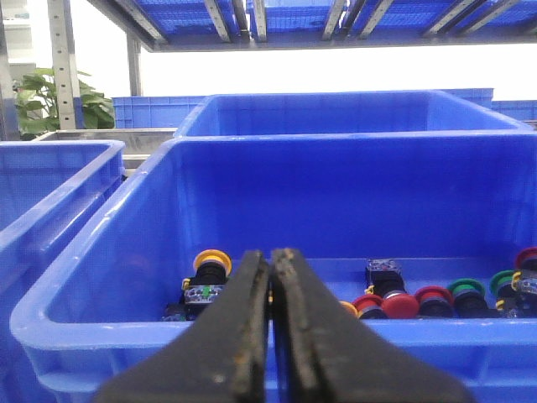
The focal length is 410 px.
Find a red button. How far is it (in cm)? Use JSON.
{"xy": [399, 304], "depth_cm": 40.1}
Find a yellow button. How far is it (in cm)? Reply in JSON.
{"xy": [211, 262], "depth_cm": 40.7}
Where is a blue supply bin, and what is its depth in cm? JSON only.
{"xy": [110, 277], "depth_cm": 27.8}
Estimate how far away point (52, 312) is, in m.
0.204
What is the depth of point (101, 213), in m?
0.295
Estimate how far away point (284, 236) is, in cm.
50.7
